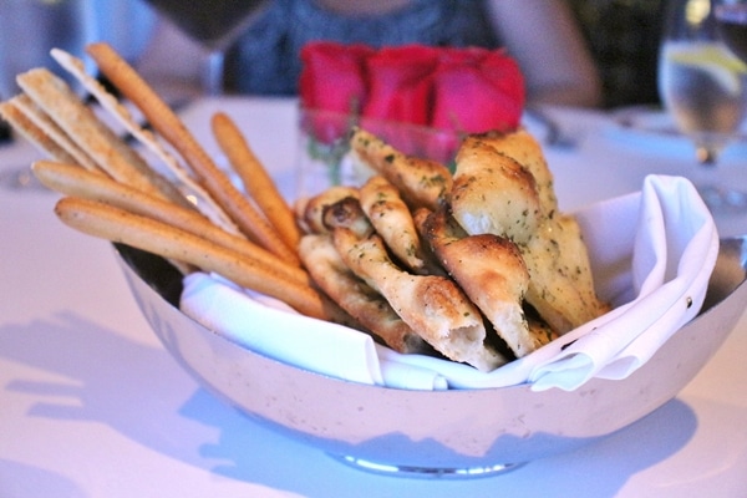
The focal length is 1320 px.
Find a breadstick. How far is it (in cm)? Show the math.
Location: (155, 211)
Edges: (35, 163), (309, 280)
Span in the image = sqrt((309 - 35)^2 + (280 - 163)^2) = 298 px
True span ≈ 15.5 cm
Depth = focal length * true span / span in the image = 1320 * 15.5 / 298 = 68.7 cm
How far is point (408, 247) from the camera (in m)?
0.627
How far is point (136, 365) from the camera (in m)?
0.760
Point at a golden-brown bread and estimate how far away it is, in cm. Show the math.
Location: (526, 223)
Edges: (473, 138), (588, 320)
Span in the image = sqrt((588 - 473)^2 + (320 - 138)^2) = 215 px
True span ≈ 10.5 cm
Depth = focal length * true span / span in the image = 1320 * 10.5 / 215 = 64.5 cm
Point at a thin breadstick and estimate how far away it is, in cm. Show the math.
Location: (184, 252)
Edges: (57, 202), (324, 304)
Span in the image = sqrt((324 - 57)^2 + (304 - 202)^2) = 286 px
True span ≈ 14.5 cm
Depth = focal length * true span / span in the image = 1320 * 14.5 / 286 = 66.9 cm
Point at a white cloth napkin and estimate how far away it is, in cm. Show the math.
Location: (614, 344)
Edges: (188, 314), (711, 269)
Span in the image = sqrt((711 - 188)^2 + (314 - 269)^2) = 525 px
True span ≈ 24.6 cm
Depth = focal length * true span / span in the image = 1320 * 24.6 / 525 = 61.9 cm
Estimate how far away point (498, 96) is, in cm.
102.4
